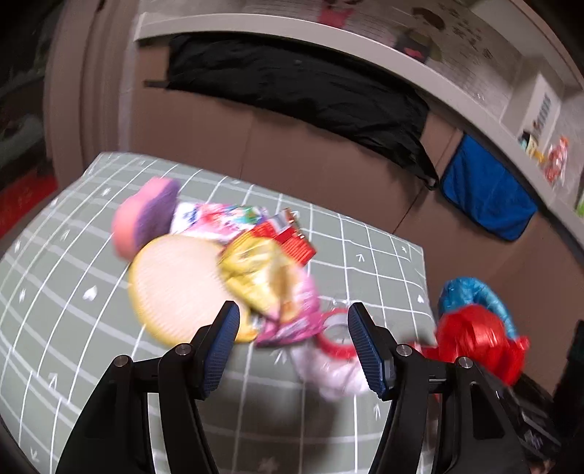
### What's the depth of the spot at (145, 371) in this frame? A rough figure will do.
approximately 6 centimeters

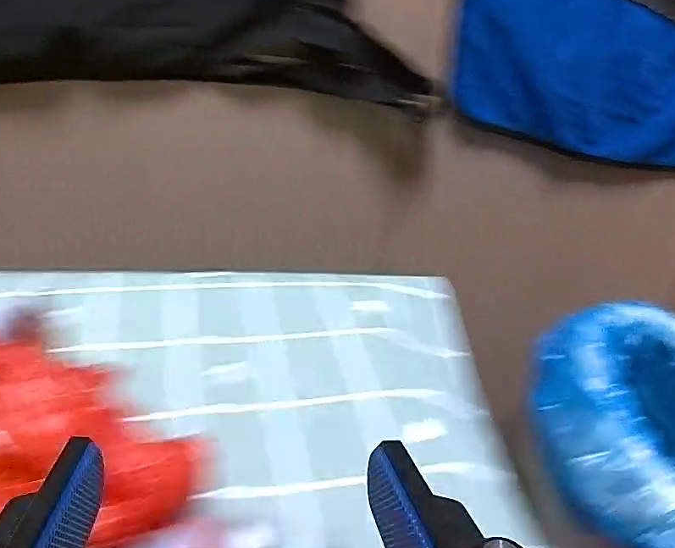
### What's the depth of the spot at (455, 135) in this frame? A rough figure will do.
approximately 48 centimeters

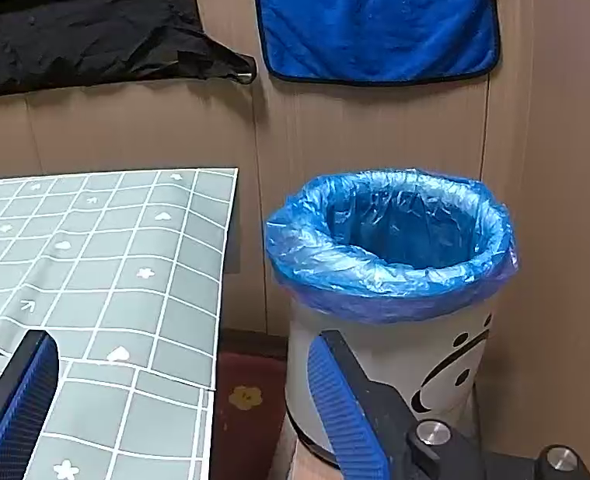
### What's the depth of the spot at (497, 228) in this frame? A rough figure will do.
approximately 45 centimeters

